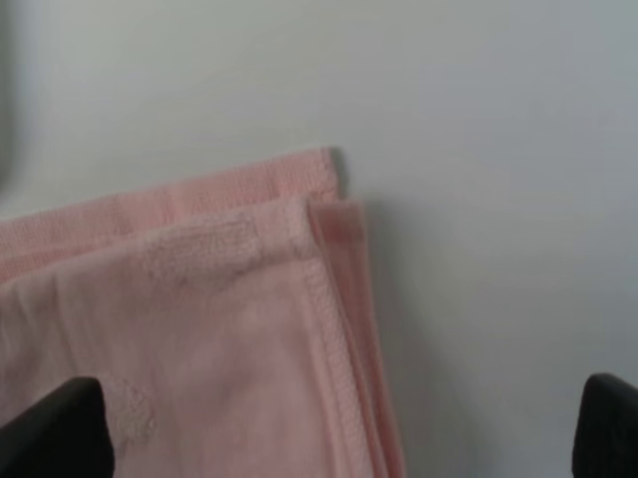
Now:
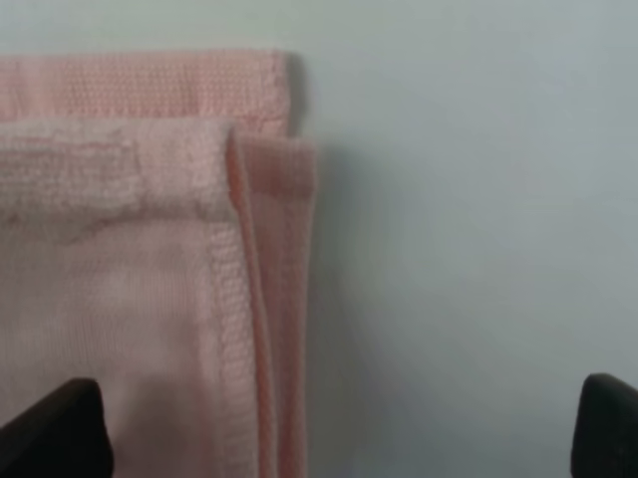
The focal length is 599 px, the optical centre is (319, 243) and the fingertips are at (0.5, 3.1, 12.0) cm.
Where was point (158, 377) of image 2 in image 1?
[286, 374]
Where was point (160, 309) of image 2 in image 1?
[281, 326]
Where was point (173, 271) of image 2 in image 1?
[286, 298]
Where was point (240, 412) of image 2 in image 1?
[344, 386]
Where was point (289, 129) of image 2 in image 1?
[340, 195]
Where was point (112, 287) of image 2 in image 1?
[248, 317]
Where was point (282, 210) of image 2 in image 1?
[346, 250]
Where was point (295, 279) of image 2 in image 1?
[363, 296]
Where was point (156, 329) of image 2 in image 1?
[280, 341]
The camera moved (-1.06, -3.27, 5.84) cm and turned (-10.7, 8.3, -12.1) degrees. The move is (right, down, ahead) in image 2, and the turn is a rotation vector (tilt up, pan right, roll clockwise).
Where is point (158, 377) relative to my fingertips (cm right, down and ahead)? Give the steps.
Match in image 1: (286, 374)
Lens distortion: small
Corrected for the turn = (286, 374) rotated by (10.7, -8.3, 12.1) degrees = (185, 243)
Parallax in y = 243 - 377 = -134 px
Pixels from centre = 243 - 243 = 0 px
Depth = (focal length · move down - pixels from centre · move ahead) / parallax = (599 · (-3.27) - 0 · 5.84) / (-134) = (-1958.73 - 0) / (-134) = -1958.73 / (-134) = 14.6 cm
Right of the camera = (x - centre x) · depth / focal length = (158 - 319) · 14.6 / 599 = -3.9 cm
Down from the camera = (y - centre y) · depth / focal length = (377 - 243) · 14.6 / 599 = 3.3 cm
From the fingertips = (right, down, depth) - fingertips = (-3.9, 3.3, 14.6) - (0.5, 3.1, 12.0) = (-4.4, 0.2, 2.6) cm
Is that point where the fingertips would close? no
